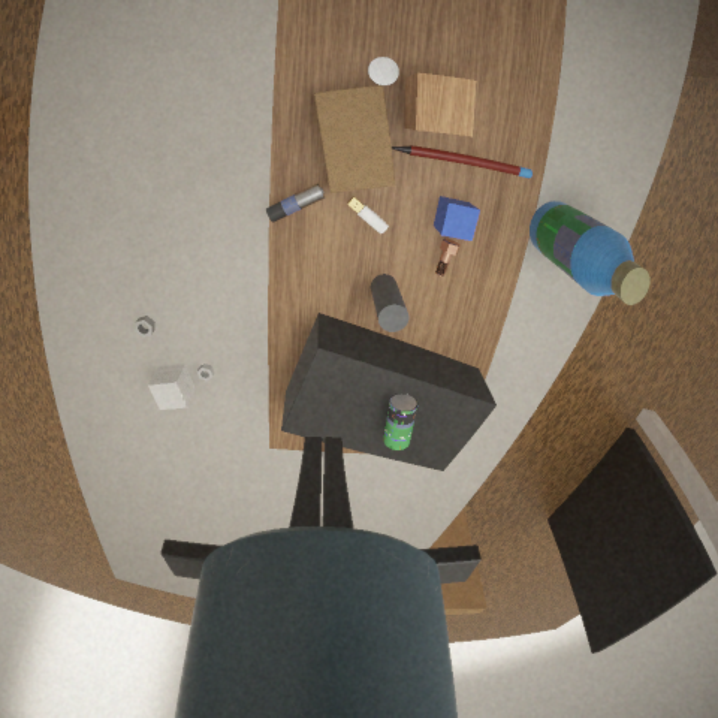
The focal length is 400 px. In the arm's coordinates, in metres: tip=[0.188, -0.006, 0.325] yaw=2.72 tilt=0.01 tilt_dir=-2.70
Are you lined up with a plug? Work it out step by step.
Plug: at (368, 216)
Spot straight below the gripper: (323, 240)
Gap right in the image ≈ 0.038 m
Gap up in the image ≈ 0.026 m
Image right, in the arm's axes = (cos(yaw), sin(yaw)) = (cos(2.72), sin(2.72)) = (-0.912, 0.409)
Image up, in the arm's axes = (-sin(yaw), cos(yaw)) = (-0.409, -0.912)
Move = gap right × image right + gap up × image up = 0.038 × (-0.912, 0.409) + 0.026 × (-0.409, -0.912) = (-0.045, -0.008) m
Goal = tip + move = (0.188, -0.006) + (-0.045, -0.008) = (0.143, -0.014) m
Length of the move = √((-0.045)² + (-0.008)²) = 0.046 m
Lined up (within 0.02 m)? 0.046 ≥ 0.02, so no
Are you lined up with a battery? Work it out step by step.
Battery: at (295, 202)
Spot straight below the gripper: (323, 240)
Gap right in the image ≈ -0.023 m
Gap up in the image ≈ 0.038 m
Image right, in the arm's axes = (cos(yaw), sin(yaw)) = (cos(2.72), sin(2.72)) = (-0.912, 0.409)
Image up, in the arm's axes = (-sin(yaw), cos(yaw)) = (-0.409, -0.912)
Move = gap right × image right + gap up × image up = -0.023 × (-0.912, 0.409) + 0.038 × (-0.409, -0.912) = (0.005, -0.044) m
Goal = tip + move = (0.188, -0.006) + (0.005, -0.044) = (0.193, -0.050) m
Length of the move = √(0.005² + (-0.044)²) = 0.044 m
Lined up (within 0.02 m)? 0.044 ≥ 0.02, so no
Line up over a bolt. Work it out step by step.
Bolt: at (446, 256)
Spot straight below the gripper: (323, 240)
Gap right in the image ≈ 0.111 m
Gap up in the image ≈ -0.008 m
Image right, in the arm's axes = (cos(yaw), sin(yaw)) = (cos(2.72), sin(2.72)) = (-0.912, 0.409)
Image up, in the arm's axes = (-sin(yaw), cos(yaw)) = (-0.409, -0.912)
Move = gap right × image right + gap up × image up = 0.111 × (-0.912, 0.409) + (-0.008) × (-0.409, -0.912) = (-0.098, 0.053) m
Goal = tip + move = (0.188, -0.006) + (-0.098, 0.053) = (0.090, 0.047) m
Length of the move = √((-0.098)² + 0.053²) = 0.111 m
Lined up before the move (within 0.02 m)? 0.111 ≥ 0.02, so no
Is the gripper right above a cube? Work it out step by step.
Cube: at (456, 219)
Spot straight below the gripper: (323, 240)
Gap right in the image ≈ 0.111 m
Gap up in the image ≈ 0.032 m
Image right, in the arm's axes = (cos(yaw), sin(yaw)) = (cos(2.72), sin(2.72)) = (-0.912, 0.409)
Image up, in the arm's axes = (-sin(yaw), cos(yaw)) = (-0.409, -0.912)
Move = gap right × image right + gap up × image up = 0.111 × (-0.912, 0.409) + 0.032 × (-0.409, -0.912) = (-0.114, 0.016) m
Goal = tip + move = (0.188, -0.006) + (-0.114, 0.016) = (0.074, 0.010) m
Length of the move = √((-0.114)² + 0.016²) = 0.115 m
Lined up (within 0.02 m)? 0.115 ≥ 0.02, so no
